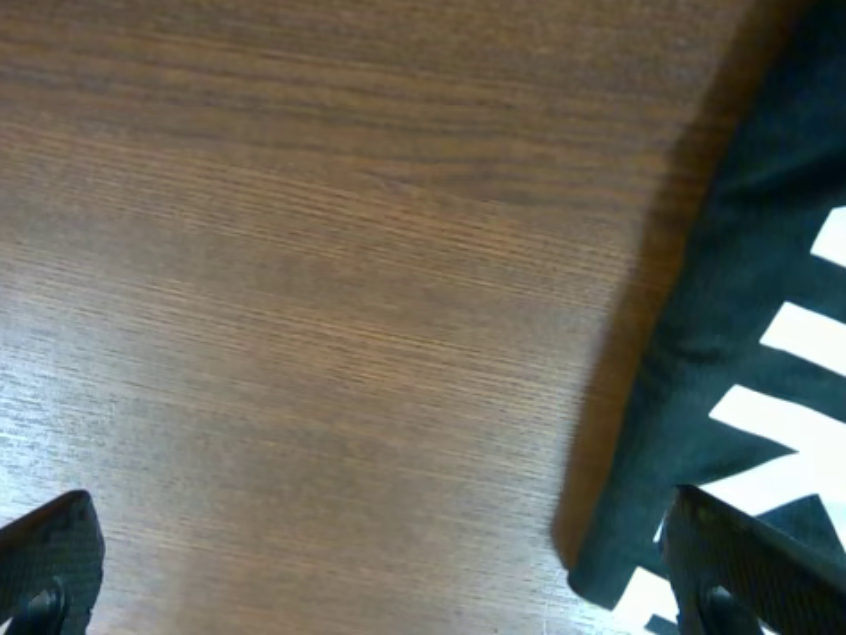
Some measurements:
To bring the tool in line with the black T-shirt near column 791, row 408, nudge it right.
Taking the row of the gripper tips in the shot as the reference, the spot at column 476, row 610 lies below it.
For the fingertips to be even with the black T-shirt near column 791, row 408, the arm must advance 8.5 centimetres.
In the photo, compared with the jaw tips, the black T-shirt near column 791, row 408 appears higher.
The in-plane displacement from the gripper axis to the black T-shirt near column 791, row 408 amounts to 13.3 centimetres right and 3.8 centimetres down.
